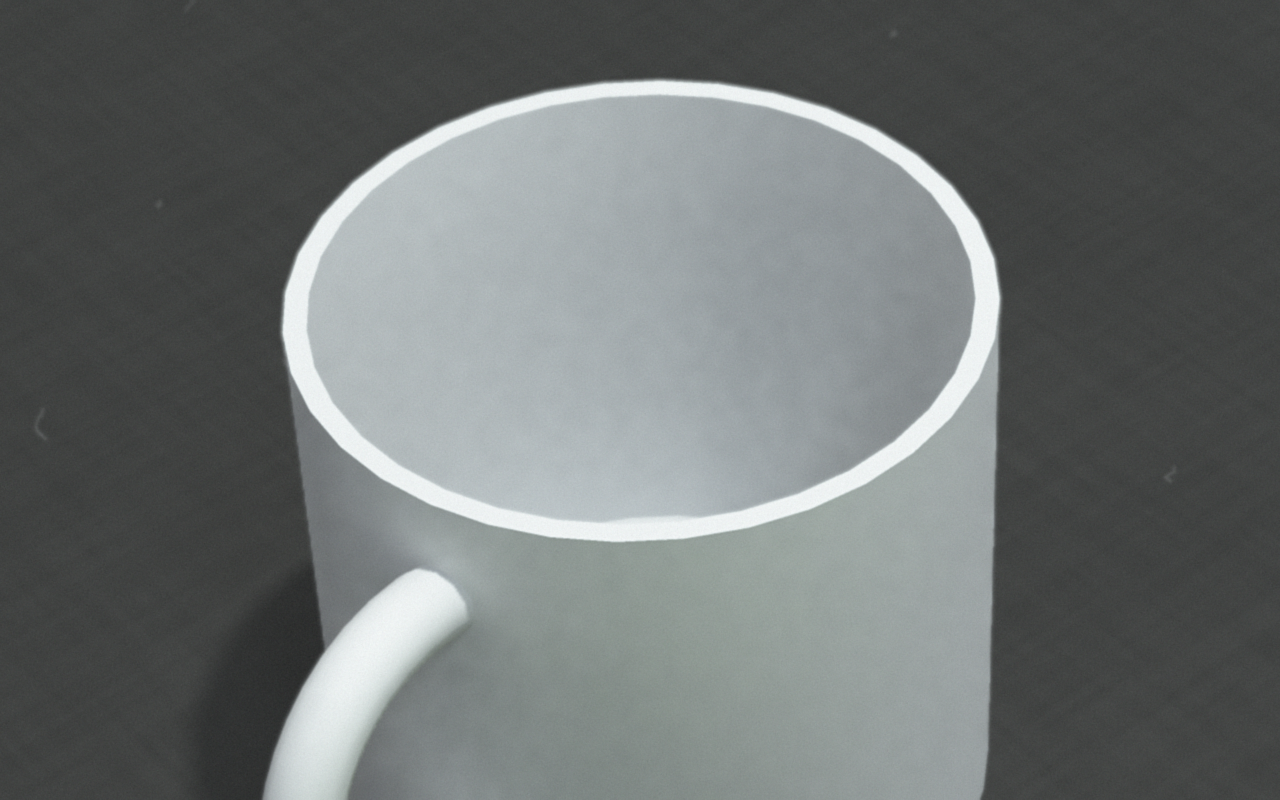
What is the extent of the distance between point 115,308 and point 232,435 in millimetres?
38

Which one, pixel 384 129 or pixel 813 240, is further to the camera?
pixel 384 129

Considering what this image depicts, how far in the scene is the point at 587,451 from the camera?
568 mm

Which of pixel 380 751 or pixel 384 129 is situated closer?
pixel 380 751

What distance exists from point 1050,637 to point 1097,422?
0.048m

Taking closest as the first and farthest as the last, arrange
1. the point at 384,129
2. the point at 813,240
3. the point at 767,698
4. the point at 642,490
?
the point at 767,698 < the point at 813,240 < the point at 642,490 < the point at 384,129

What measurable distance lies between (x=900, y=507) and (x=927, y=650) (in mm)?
29

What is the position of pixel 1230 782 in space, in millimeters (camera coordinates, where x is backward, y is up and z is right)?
(-539, -53, 82)

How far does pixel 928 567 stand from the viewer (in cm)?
48.7

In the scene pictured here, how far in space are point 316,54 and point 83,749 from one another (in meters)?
0.167

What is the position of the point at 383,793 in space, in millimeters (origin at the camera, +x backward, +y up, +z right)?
(-517, -52, -34)

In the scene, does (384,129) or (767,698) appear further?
(384,129)

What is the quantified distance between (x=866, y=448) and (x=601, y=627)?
9.2 centimetres

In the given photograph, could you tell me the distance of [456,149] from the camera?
523mm

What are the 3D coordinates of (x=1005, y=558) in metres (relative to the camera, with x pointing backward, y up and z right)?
(-0.575, -0.023, 0.054)

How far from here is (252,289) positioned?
2.063 ft

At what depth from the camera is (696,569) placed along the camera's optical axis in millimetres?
465

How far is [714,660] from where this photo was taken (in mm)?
475

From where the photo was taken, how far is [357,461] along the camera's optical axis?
0.474 meters

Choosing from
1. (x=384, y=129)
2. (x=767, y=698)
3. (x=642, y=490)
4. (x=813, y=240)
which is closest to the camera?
(x=767, y=698)

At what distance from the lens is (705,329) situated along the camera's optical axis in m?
0.554

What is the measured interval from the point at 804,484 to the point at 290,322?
10.2 centimetres

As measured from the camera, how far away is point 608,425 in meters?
0.566
